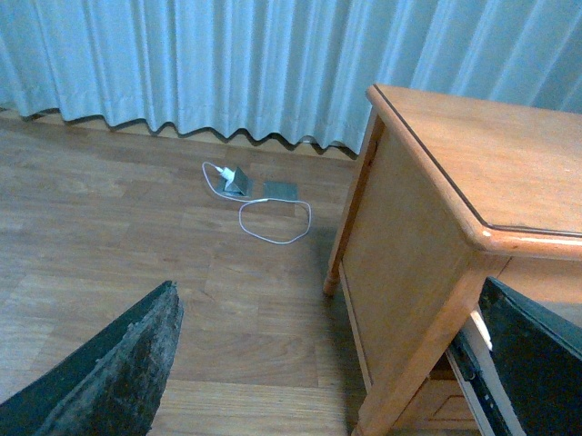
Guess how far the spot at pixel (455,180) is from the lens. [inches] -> Around 14.3 inches.
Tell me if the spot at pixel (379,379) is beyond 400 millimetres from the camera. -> yes
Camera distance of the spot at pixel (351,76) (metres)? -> I'd estimate 1.462 metres.
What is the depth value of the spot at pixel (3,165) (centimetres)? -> 119.0 centimetres.
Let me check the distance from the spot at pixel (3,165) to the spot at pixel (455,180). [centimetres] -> I'd say 139.8 centimetres.
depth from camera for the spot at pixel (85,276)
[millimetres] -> Maybe 873 millimetres.
